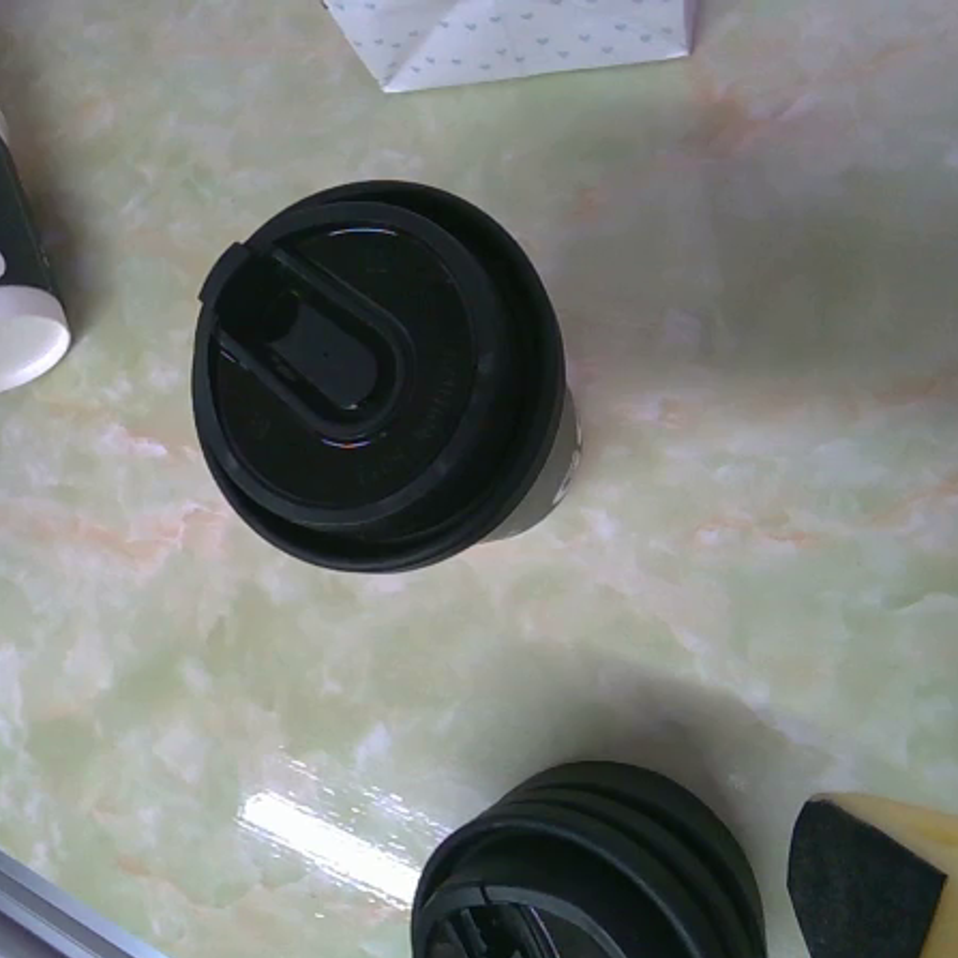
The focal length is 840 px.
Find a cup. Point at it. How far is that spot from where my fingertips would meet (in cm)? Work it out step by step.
Where the fingertips would meet: at (379, 842), depth: about 9.3 cm
Cup: at (384, 401), depth: about 17.3 cm
Forward = object depth - fingertip depth = 17.3 - 9.3 = 8.0 cm
Right of the fingertips: about 0.3 cm
Down from the fingertips: about -6.0 cm
Total distance = sqrt(forward^2 + right^2 + down^2) = sqrt(8.0^2 + 0.3^2 + (-6.0)^2) = 10.0 cm
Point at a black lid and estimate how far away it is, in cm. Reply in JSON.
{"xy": [584, 909], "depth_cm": 19.1}
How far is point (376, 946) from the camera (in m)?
0.29
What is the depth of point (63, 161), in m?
0.39
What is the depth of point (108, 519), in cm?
35.9
